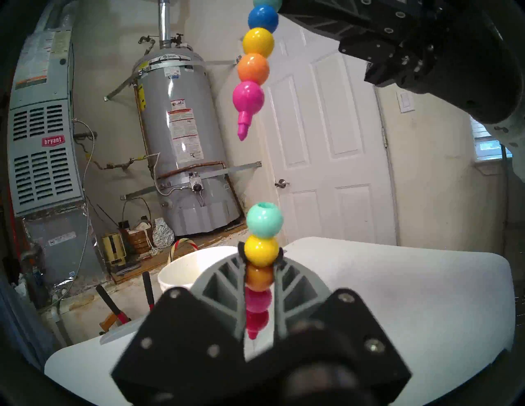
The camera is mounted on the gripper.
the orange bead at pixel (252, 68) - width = 1.8 centimetres
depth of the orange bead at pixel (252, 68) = 10.0 centimetres
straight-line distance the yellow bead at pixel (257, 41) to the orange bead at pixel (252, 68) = 1.7 centimetres
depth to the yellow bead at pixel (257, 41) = 10.0 centimetres
